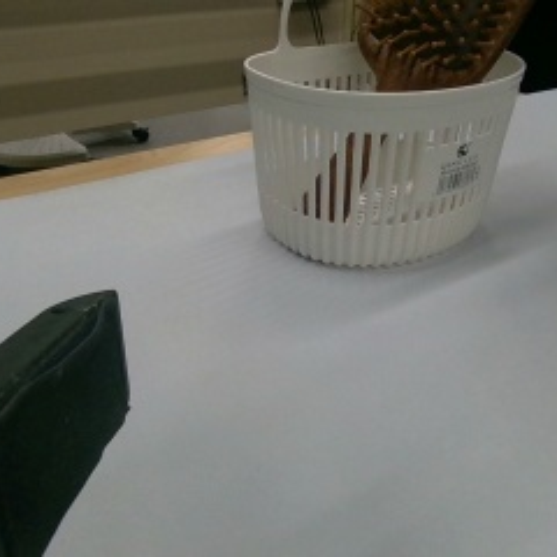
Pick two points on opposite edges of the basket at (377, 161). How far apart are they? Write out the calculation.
Actual span ≈ 13.9 cm
Edges: (251, 118), (492, 175)
Span in pixels = √((492 - 251)² + (175 - 118)²) = 248 px
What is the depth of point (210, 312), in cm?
25.9
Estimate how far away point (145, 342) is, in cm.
24.0
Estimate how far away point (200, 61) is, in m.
1.41
